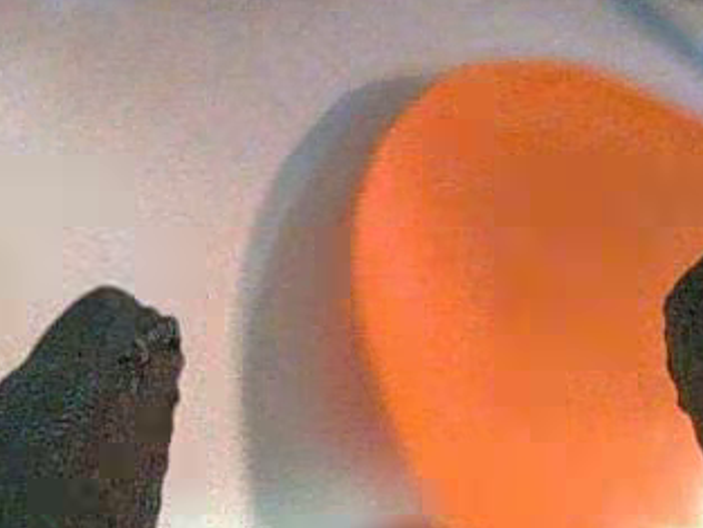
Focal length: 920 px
Query: Less than 0.6 metres from the camera: is that where the spot at (230, 84) is?
Result: yes
Query: Which of these is closer to the viewer: the spot at (135, 405) or the spot at (210, 493)? Tell me briefly.
Result: The spot at (135, 405) is nearer.
Query: Depth estimate for the spot at (189, 205), please. In m, please. Round it. Tell me briefly.
Result: Somewhere near 0.22 metres.
Query: the spot at (663, 21) or the spot at (261, 216) nearer to camera
Tell me briefly.
Result: Closer: the spot at (261, 216)
Query: Checking: how far is the spot at (218, 463) from my camera right now? In m, please. Round it. Tell me briefly.
Result: Close to 0.17 metres.
Query: Distance between the spot at (261, 216) and the spot at (189, 205) please
In m, please. Round it. Tell me briefly.
Result: It's about 0.02 metres.
